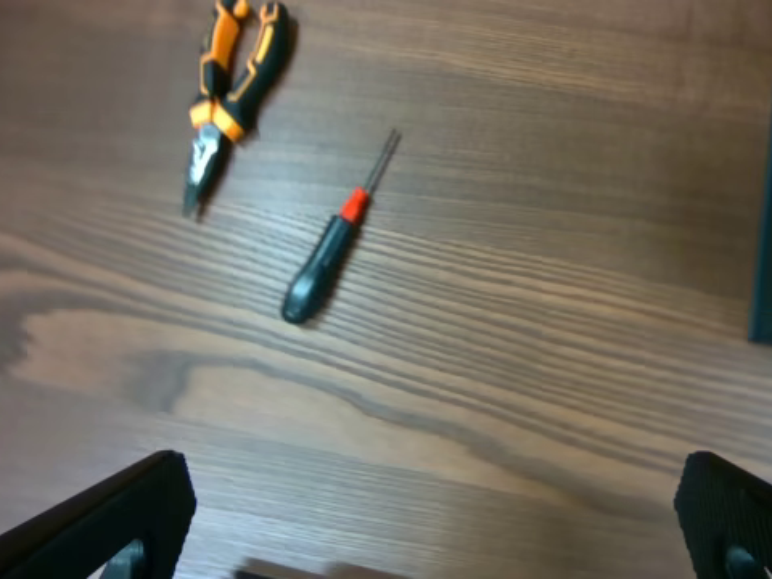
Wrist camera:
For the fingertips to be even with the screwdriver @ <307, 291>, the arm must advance 22.7 centimeters.
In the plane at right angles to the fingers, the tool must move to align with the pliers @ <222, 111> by 14.7 centimeters to the left and 2.6 centimeters up.
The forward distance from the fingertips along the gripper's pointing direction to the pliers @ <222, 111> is 29.9 centimeters.
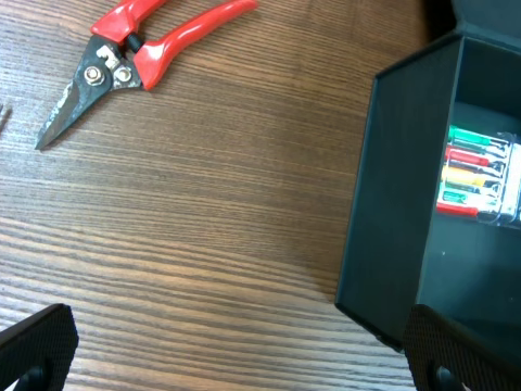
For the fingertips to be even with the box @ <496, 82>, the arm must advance 17.6 centimeters.
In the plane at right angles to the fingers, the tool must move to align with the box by 17.3 centimeters to the right and 3.8 centimeters up.
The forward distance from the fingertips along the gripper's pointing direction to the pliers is 16.2 centimeters.
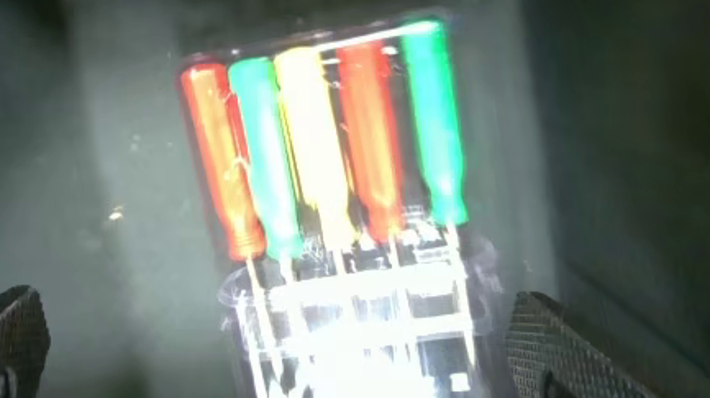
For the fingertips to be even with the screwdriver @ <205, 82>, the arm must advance 5.8 centimeters.
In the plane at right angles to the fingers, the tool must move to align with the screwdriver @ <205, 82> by 1.9 centimeters to the left and 2.3 centimeters up.
